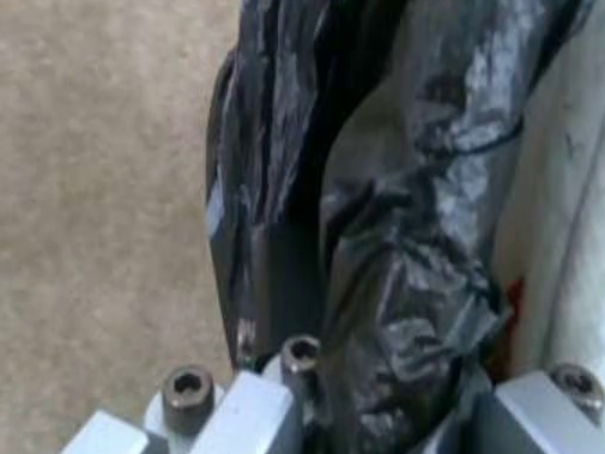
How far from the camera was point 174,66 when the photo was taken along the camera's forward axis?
43.0 centimetres

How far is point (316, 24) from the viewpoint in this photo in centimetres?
10.6

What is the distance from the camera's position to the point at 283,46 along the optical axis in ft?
0.372

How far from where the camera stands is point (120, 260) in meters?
0.384

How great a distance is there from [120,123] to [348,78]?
0.324 meters

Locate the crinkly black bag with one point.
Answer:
(392, 176)

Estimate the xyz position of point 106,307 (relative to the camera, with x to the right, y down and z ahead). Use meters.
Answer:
(-0.127, 0.039, 0.375)

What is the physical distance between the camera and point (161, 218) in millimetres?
403

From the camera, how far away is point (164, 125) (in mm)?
417

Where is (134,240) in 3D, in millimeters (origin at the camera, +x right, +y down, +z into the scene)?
(-114, 7, 392)

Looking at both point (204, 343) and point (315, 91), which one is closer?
point (315, 91)

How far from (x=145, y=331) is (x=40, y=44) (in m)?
0.161

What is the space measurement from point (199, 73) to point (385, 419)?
1.248 ft

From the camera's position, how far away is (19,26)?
0.381 meters

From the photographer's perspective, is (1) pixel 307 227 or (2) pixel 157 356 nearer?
(1) pixel 307 227

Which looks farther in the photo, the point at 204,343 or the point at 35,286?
the point at 204,343

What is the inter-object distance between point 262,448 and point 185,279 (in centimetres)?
33.4

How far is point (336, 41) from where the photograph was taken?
10.6 centimetres
